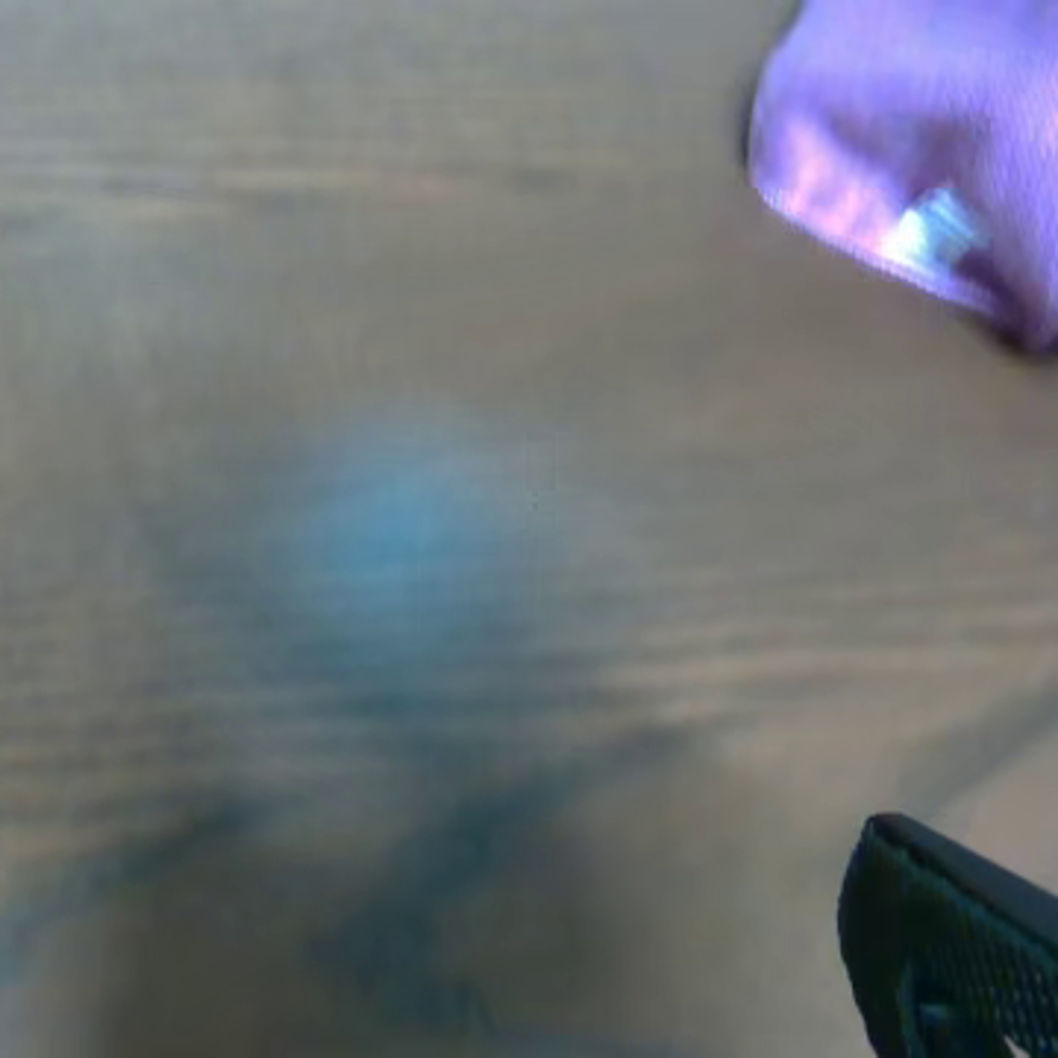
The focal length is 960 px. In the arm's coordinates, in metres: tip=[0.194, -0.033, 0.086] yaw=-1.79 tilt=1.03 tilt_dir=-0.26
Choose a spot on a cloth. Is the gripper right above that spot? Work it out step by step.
Cloth: pixel (1018, 145)
Going straight down, the gripper lands at: (344, 997)
Offset right in the picture ≈ 0.167 m
Offset up in the picture ≈ 0.196 m
Picture right, in the arm's axes = (cos(yaw), sin(yaw)) = (cos(-1.79), sin(-1.79)) = (-0.217, -0.976)
Picture up, in the arm's axes = (-sin(yaw), cos(yaw)) = (0.976, -0.217)
Move = offset right × picture right + offset up × picture up = 0.167 × (-0.217, -0.976) + 0.196 × (0.976, -0.217) = (0.155, -0.206) m
Goal = tip + move = (0.194, -0.033) + (0.155, -0.206) = (0.349, -0.239) m
Length of the move = √(0.155² + (-0.206)²) = 0.258 m
Lined up (within 0.02 m)? 0.258 ≥ 0.02, so no
